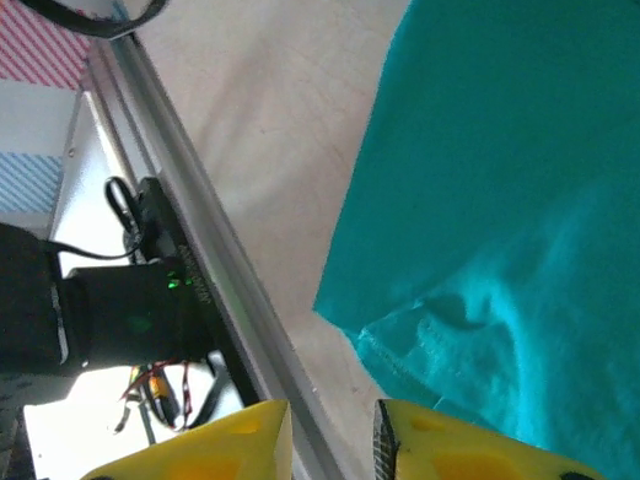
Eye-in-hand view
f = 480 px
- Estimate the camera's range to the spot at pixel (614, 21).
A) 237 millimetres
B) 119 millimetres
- B
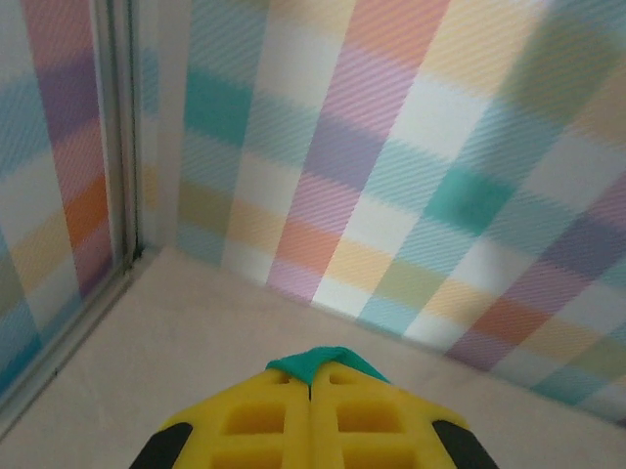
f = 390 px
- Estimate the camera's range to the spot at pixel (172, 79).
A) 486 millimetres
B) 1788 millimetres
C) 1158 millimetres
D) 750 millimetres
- A
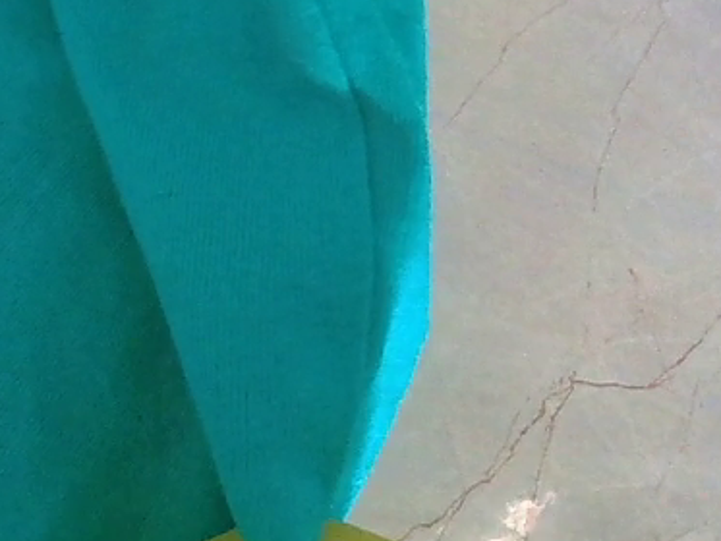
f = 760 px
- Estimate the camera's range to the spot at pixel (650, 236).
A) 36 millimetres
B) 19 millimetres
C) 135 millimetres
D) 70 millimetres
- C
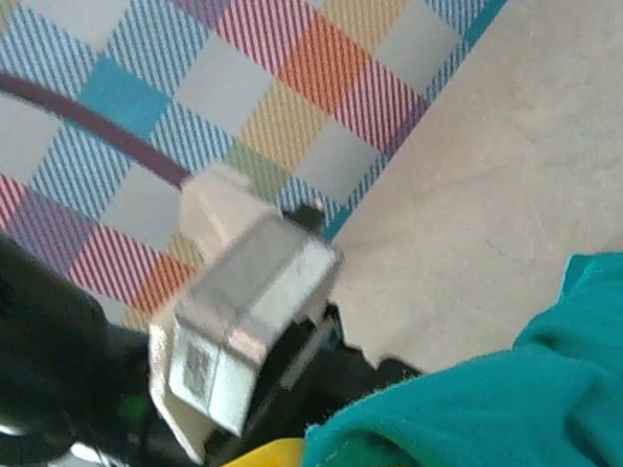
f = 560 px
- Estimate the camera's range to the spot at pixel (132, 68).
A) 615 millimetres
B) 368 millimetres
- A
